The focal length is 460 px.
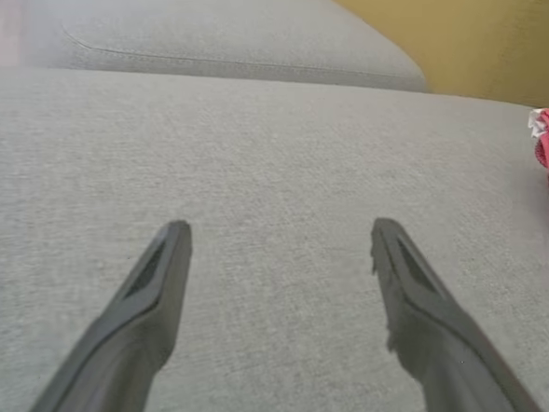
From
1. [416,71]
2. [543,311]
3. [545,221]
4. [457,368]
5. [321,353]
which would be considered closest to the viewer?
[457,368]

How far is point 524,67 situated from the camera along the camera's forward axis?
673 mm

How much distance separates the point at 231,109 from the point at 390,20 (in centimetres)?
64.2

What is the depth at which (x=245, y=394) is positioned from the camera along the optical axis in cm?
14.9

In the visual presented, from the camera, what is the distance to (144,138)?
0.256 m

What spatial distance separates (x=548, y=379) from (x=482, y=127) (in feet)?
0.944

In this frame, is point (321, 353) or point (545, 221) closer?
point (321, 353)

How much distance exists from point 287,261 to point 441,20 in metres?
0.689

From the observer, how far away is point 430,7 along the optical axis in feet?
2.493

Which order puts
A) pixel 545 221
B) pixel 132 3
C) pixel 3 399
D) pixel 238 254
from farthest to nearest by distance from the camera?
pixel 132 3 → pixel 545 221 → pixel 238 254 → pixel 3 399

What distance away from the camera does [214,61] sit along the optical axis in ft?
1.763

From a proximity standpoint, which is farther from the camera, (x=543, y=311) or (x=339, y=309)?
(x=543, y=311)

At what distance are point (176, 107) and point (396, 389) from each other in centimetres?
22.0

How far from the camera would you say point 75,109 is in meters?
0.271

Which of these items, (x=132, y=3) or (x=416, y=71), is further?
(x=416, y=71)

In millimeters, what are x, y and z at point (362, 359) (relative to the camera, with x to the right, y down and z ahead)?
(33, 57, 171)

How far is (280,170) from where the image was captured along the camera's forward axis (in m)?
0.259

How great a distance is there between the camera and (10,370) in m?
0.137

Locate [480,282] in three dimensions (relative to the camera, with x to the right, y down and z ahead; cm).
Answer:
(10.1, 3.8, 22.1)

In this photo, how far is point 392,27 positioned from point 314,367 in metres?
0.806

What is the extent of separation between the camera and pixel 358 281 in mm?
201

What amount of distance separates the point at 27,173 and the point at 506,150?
0.354 metres

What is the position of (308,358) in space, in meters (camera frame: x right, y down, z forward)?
(0.013, 0.055, 0.165)
